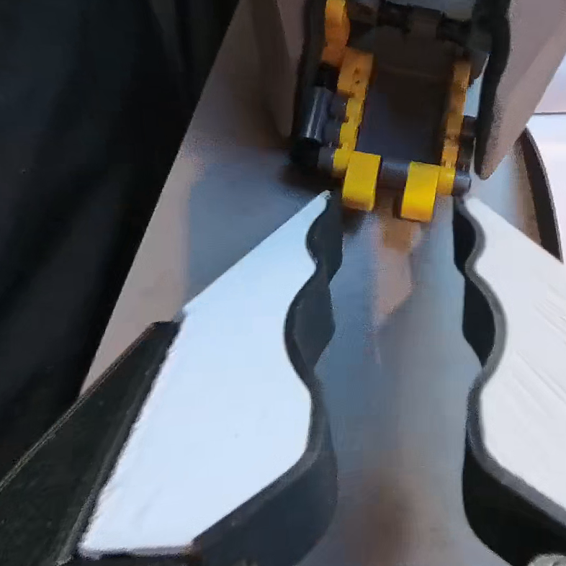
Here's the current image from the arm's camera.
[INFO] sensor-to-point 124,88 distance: 7.0 inches
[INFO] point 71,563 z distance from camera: 2.7 inches
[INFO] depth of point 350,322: 6.1 inches
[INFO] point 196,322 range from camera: 3.9 inches
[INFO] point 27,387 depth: 6.1 inches
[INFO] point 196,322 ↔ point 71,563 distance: 1.6 inches
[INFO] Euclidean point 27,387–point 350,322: 3.1 inches
